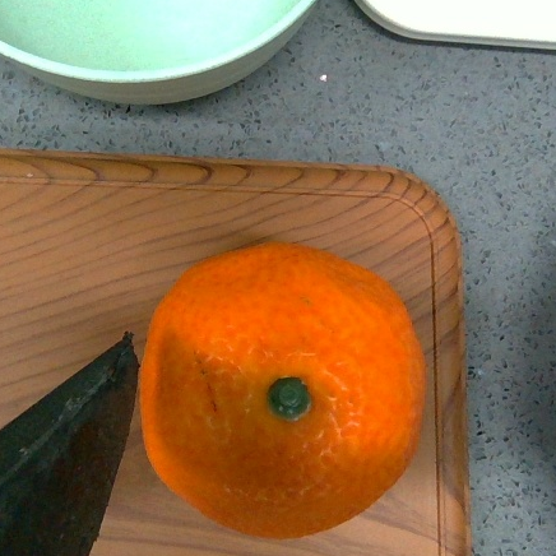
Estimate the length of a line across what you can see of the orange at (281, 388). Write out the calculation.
True span ≈ 6.4 cm
Endpoints: (272, 536), (291, 246)
Span in pixels = √((291 − 272)² + (536 − 246)²) = 291 px
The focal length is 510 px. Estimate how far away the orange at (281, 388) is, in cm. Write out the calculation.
Depth = focal length × true span ÷ span in pixels = 510 × 6.4 ÷ 291 = 11.2 cm
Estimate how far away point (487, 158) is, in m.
0.205
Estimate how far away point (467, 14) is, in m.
0.212
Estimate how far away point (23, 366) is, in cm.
16.4
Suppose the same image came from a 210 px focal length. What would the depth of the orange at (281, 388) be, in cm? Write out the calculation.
Depth = focal length × true span ÷ span in pixels = 210 × 6.4 ÷ 291 = 4.6 cm
